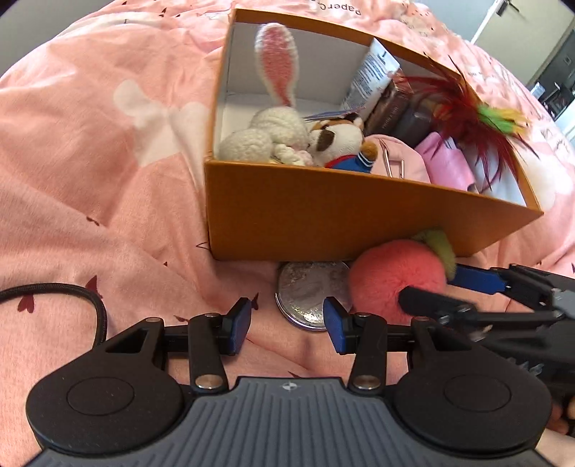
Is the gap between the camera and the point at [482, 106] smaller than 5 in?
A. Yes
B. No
B. No
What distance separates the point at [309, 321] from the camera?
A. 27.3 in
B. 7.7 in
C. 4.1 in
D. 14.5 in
B. 7.7 in
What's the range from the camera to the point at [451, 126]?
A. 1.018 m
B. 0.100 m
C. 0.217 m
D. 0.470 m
C. 0.217 m
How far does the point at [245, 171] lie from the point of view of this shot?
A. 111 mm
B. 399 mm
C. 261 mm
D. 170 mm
A. 111 mm
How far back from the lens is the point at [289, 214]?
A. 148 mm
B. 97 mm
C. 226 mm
A. 148 mm
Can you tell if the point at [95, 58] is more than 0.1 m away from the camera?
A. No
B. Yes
B. Yes
